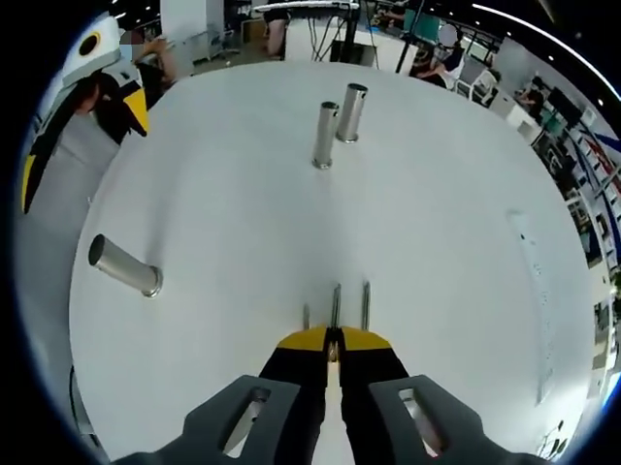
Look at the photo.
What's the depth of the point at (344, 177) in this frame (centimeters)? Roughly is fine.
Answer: About 18 cm
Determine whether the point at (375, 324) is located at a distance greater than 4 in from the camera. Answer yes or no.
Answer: Yes
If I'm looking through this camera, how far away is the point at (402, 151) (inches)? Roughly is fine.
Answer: About 8 in
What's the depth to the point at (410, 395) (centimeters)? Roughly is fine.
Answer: About 5 cm
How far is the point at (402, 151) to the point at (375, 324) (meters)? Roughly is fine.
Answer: About 0.19 m
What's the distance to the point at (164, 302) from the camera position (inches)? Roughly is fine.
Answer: About 4 in
